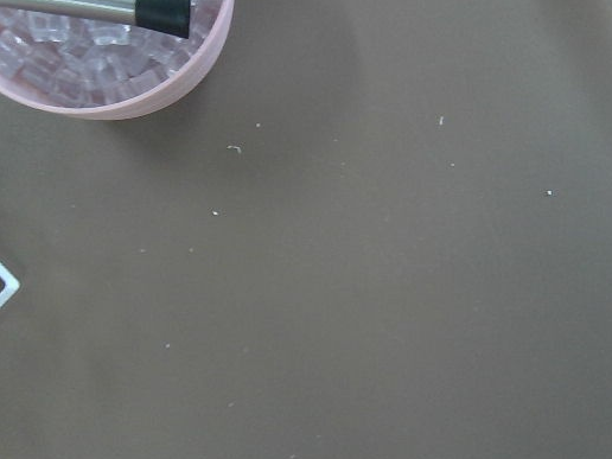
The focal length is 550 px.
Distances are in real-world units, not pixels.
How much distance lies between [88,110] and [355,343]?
249 millimetres

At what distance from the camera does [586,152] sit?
1.393 ft

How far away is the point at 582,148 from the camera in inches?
16.74

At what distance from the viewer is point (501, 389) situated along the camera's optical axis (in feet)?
1.343

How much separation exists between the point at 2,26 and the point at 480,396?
43.9 cm

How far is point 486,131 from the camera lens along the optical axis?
17.00 inches

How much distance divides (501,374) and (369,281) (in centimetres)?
12.0

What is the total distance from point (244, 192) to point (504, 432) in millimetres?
268

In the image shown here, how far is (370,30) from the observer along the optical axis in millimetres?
447

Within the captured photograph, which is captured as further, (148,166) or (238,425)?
(148,166)

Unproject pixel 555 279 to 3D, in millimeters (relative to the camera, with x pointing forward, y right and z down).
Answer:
(415, 190, 38)

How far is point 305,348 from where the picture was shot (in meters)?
0.422

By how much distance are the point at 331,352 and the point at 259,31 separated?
265 mm

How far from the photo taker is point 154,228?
0.441 m

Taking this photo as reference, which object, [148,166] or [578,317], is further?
[148,166]

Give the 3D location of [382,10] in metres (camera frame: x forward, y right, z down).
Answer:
(0.449, 0.062, -0.179)

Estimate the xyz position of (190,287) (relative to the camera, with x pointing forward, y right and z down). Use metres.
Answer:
(0.433, -0.090, 0.045)

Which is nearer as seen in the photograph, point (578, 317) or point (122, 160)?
point (578, 317)

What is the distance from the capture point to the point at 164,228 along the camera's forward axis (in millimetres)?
440

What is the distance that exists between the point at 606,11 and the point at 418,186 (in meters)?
0.210

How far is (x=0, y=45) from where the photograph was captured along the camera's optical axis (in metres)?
0.391
